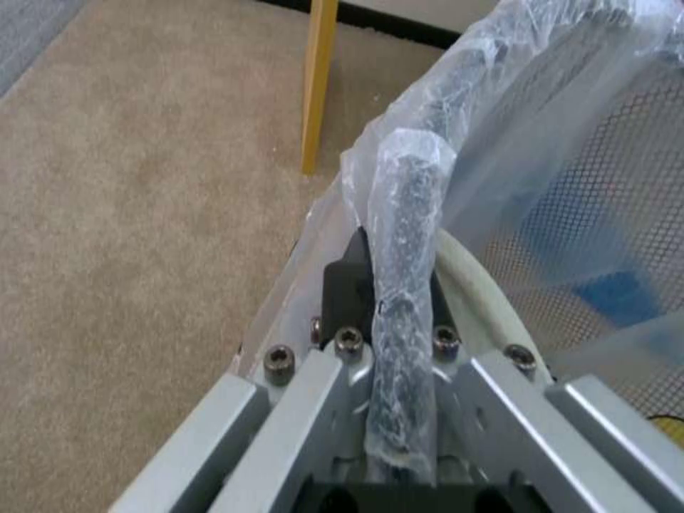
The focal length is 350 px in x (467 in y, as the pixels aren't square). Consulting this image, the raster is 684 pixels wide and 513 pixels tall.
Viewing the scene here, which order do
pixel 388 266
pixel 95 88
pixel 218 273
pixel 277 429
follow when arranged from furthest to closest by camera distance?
pixel 95 88
pixel 218 273
pixel 388 266
pixel 277 429

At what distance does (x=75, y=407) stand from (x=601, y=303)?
50.4 centimetres

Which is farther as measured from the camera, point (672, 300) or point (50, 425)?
point (50, 425)

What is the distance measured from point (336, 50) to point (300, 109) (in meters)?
0.30

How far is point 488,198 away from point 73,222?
0.59 m

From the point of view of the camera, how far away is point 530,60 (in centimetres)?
12.4

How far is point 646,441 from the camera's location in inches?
2.55

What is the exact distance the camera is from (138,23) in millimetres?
879

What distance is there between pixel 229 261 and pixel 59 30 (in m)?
0.66

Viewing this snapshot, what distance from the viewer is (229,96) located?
0.79 metres

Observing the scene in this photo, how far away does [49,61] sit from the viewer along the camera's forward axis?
717mm

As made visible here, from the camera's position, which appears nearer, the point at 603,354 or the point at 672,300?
the point at 672,300

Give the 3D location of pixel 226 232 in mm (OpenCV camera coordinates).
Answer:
(-188, -29, 571)

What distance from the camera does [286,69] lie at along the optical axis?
907 mm

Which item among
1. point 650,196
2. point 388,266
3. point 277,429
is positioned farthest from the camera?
point 650,196

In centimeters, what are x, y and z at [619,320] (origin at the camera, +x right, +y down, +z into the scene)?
(16.3, 2.8, 20.0)

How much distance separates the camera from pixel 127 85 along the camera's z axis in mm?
729

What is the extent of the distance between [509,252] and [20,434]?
0.49 meters

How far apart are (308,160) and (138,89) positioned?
15.31 inches

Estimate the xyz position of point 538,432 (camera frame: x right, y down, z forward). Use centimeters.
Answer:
(3.8, 2.5, 6.6)

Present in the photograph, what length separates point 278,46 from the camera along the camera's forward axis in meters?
0.97

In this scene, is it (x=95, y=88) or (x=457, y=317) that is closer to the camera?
(x=457, y=317)

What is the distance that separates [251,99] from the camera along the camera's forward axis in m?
0.80
